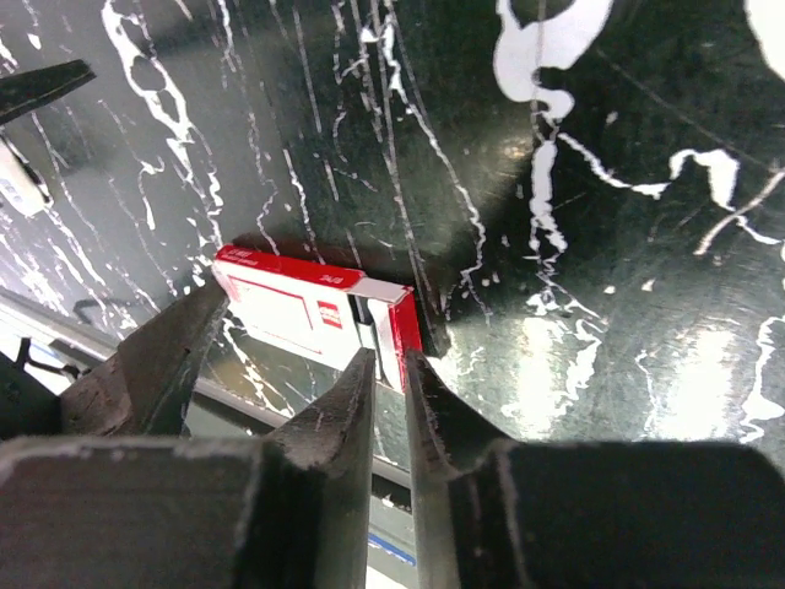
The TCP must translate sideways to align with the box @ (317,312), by 25 mm to the left.
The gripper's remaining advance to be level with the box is 19 mm.
